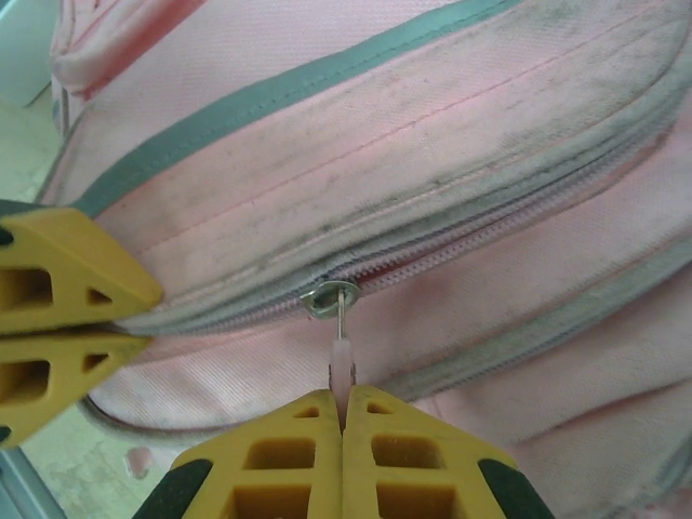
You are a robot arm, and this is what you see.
[request] How far from the camera would you say the surface at column 444, row 62 is?
[reply] The depth of the surface at column 444, row 62 is 11 cm.
[request] I'm checking: the surface at column 484, row 107 further than 20 cm from the camera?
[reply] nope
[request] How far does the camera sit from the surface at column 306, row 295?
[reply] From the lens, the surface at column 306, row 295 is about 10 cm away.
[request] Give me the depth of the surface at column 293, row 357.
[reply] From where the picture was taken, the surface at column 293, row 357 is about 11 cm away.
[request] Roughly how far is the surface at column 293, row 357 from the surface at column 236, row 455 in the actual scene?
[reply] The estimated distance from the surface at column 236, row 455 to the surface at column 293, row 357 is 5 cm.
